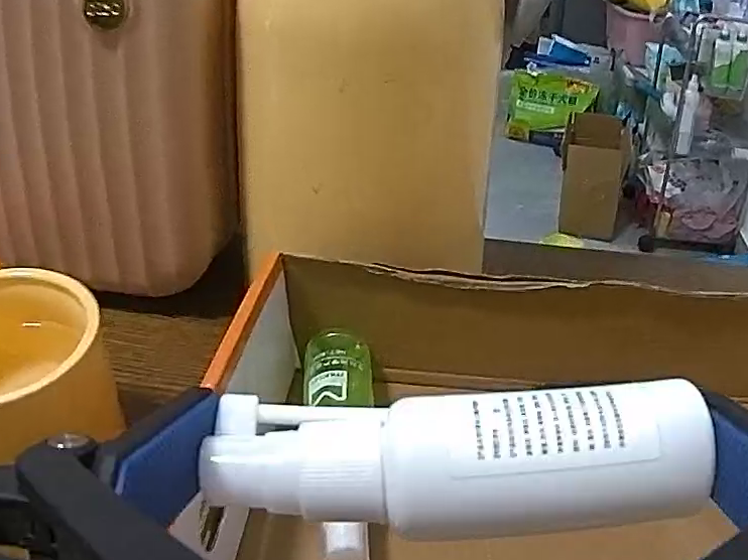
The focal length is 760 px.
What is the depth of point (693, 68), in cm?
189.3
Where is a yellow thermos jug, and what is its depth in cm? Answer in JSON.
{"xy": [376, 25], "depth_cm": 33.3}
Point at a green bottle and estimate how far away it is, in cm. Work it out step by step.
Location: (338, 364)
Edge pixels: (300, 368), (373, 370)
Apparent span = √((373 - 300)² + (370 - 368)²) = 73 px
Physical span ≈ 3.4 cm
Depth = focal length · physical span / apparent span = 760 · 3.4 / 73 = 35.4 cm
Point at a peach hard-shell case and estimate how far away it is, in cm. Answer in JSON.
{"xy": [8, 76], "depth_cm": 33.6}
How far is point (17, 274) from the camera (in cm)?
29.3
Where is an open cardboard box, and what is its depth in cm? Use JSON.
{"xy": [593, 313], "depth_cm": 35.3}
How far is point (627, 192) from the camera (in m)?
2.250
